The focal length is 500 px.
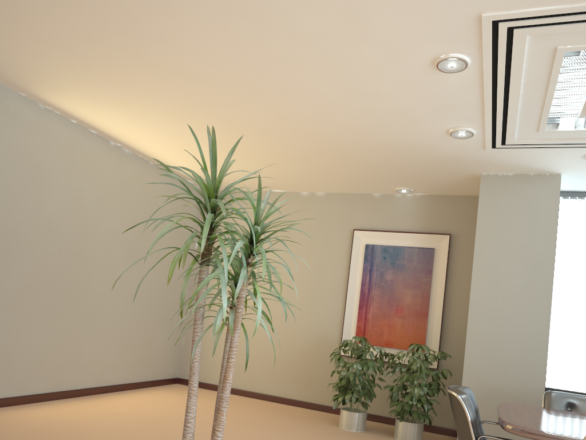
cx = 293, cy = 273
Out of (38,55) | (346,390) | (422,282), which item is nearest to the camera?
(38,55)

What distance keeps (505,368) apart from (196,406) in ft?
13.1

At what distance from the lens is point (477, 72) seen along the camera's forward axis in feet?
11.4

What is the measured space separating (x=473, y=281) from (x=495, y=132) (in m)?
1.70

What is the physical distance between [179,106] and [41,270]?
2264 millimetres

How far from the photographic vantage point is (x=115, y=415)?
5194 mm

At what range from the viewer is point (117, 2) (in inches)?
124

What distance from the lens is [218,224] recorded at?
246 centimetres

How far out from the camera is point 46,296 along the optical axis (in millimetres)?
5361

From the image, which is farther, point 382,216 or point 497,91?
point 382,216

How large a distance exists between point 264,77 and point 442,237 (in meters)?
3.52

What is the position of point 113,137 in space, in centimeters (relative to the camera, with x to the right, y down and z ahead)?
(-210, -159, 588)

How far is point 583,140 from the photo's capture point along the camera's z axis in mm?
4351

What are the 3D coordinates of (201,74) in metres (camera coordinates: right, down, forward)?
(-0.73, -1.58, 4.02)

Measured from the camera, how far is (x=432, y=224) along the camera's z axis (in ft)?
21.8

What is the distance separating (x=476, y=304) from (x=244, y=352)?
11.2 feet

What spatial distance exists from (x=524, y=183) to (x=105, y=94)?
14.2 feet

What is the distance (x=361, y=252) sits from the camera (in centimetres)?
691

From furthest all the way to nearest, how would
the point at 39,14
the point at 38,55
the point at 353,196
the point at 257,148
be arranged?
the point at 353,196, the point at 257,148, the point at 38,55, the point at 39,14

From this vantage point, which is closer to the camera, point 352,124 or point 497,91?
point 497,91

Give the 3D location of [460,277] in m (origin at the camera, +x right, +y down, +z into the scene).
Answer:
(2.14, 0.04, 6.42)

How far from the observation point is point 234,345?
225cm

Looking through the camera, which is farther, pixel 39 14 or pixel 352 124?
pixel 352 124
